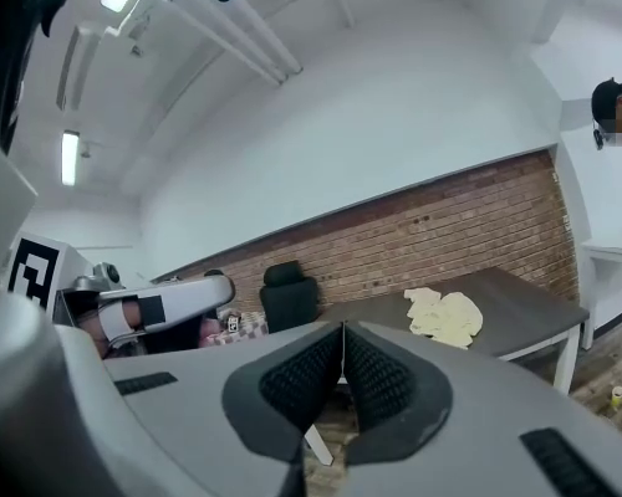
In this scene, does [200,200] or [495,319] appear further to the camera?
[200,200]

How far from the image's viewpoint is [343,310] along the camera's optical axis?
1.186 metres

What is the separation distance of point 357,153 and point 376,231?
0.546 meters

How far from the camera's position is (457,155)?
2.657 ft

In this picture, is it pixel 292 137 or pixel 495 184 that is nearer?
pixel 495 184

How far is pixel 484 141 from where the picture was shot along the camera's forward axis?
2.330ft

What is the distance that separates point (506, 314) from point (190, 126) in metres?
3.382

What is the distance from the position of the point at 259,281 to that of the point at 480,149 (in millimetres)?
2003

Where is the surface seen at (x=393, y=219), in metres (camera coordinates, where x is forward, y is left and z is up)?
(1.155, -0.545, 0.190)

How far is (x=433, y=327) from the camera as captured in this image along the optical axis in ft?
1.819

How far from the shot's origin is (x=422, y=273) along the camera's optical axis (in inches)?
43.00

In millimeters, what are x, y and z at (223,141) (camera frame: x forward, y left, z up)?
(1746, 954, 1090)

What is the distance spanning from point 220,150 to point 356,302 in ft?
6.351

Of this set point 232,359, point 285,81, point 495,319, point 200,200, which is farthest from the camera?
point 200,200

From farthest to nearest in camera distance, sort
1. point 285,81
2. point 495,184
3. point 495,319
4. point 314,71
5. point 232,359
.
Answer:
point 285,81, point 314,71, point 495,184, point 495,319, point 232,359

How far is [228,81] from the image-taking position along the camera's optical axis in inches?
61.27

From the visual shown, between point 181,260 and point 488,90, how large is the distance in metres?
3.466

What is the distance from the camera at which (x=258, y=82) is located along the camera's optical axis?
4.908 feet

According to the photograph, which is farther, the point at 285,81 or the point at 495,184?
the point at 285,81

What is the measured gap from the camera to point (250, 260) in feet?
5.940

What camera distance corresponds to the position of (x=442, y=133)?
0.833 m

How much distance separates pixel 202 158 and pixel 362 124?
1.846 meters

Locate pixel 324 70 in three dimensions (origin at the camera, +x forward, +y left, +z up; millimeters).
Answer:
(1161, -46, 1456)
